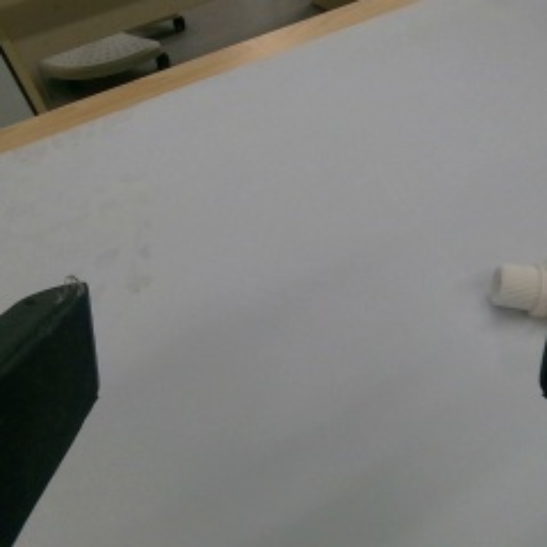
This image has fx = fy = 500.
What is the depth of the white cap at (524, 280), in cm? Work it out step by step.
Actual size ≈ 1.7 cm
Edge pixels: (519, 308), (528, 265)
Size in the image = √((528 − 519)² + (308 − 265)²) = 44 px
Depth = focal length × actual size / size in the image = 500 × 1.7 / 44 = 19.3 cm
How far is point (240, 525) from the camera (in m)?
0.16
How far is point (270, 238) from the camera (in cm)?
25.3
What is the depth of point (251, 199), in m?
0.28
